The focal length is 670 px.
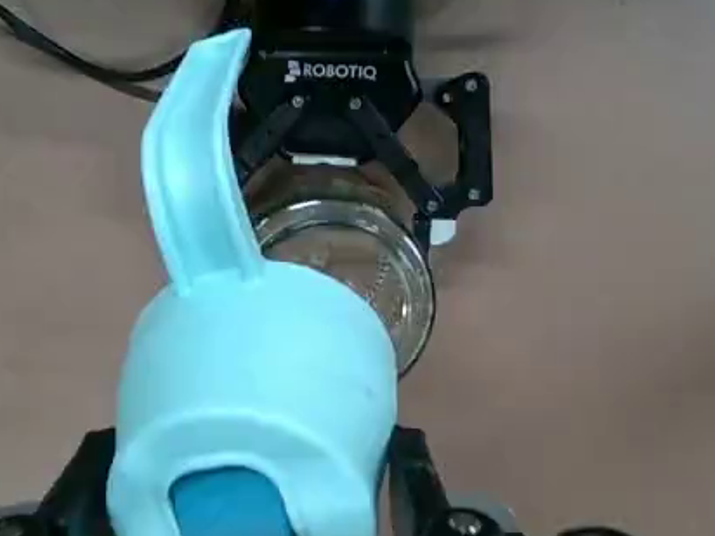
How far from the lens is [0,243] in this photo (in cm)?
34.2

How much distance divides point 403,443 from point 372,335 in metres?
0.03

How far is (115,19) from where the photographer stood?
13.18 inches

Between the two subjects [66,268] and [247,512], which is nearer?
[247,512]

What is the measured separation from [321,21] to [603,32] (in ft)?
0.57

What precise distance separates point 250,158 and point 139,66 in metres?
0.10

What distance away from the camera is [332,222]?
0.20 meters

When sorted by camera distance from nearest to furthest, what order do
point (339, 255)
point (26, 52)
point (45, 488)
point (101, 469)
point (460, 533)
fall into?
point (460, 533), point (101, 469), point (339, 255), point (26, 52), point (45, 488)

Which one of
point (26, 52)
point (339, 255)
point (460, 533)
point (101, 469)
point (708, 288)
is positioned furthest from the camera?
point (708, 288)

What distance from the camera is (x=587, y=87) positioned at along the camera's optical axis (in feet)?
1.20

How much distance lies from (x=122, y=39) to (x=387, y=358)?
259 millimetres

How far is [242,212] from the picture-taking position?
14.5 cm

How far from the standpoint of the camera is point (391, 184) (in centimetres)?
32.9

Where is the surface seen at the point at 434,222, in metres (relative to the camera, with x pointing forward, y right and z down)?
(0.310, 0.035, -0.021)

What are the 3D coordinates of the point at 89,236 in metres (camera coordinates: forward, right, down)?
(0.346, -0.143, -0.016)

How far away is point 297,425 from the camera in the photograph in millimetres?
124

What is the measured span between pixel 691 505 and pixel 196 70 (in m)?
0.37

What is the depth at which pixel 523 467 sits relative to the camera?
38.6cm

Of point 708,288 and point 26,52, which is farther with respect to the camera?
point 708,288

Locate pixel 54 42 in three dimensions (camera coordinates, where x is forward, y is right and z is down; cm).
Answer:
(33.3, -15.9, -11.9)

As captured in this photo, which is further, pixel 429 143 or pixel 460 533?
pixel 429 143

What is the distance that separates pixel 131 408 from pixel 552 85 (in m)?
0.30

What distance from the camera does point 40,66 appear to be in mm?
333
